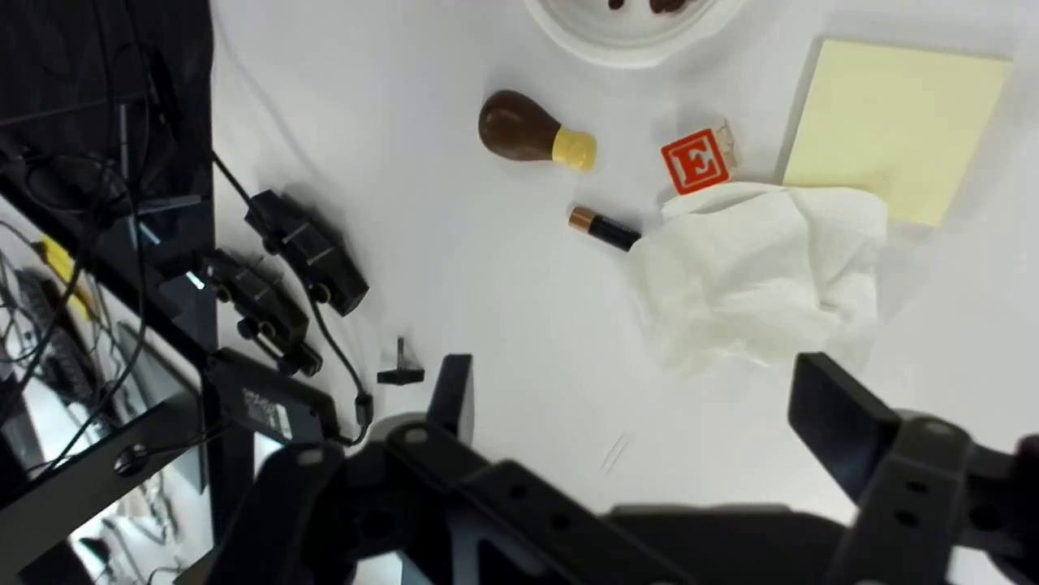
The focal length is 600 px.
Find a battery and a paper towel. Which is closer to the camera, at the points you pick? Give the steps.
Battery: pixel (605, 227), depth ≈ 39.3 cm
Paper towel: pixel (763, 280), depth ≈ 35.1 cm
Comparison: 35.1 < 39.3
Closer to the camera: paper towel
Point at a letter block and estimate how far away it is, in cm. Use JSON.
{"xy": [696, 162], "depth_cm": 32.1}
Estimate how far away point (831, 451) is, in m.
0.140
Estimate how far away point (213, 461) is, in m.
0.891
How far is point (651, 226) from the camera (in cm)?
38.7
